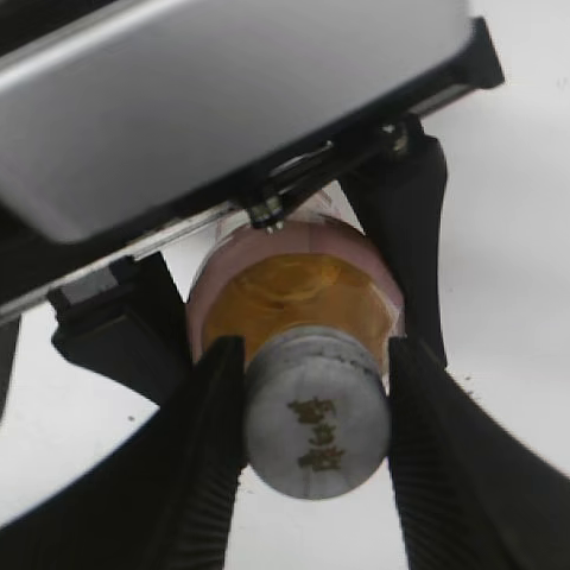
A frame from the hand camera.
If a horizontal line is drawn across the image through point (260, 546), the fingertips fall above it.
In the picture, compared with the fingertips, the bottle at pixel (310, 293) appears higher.
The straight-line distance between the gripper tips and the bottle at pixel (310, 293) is 2.1 cm.
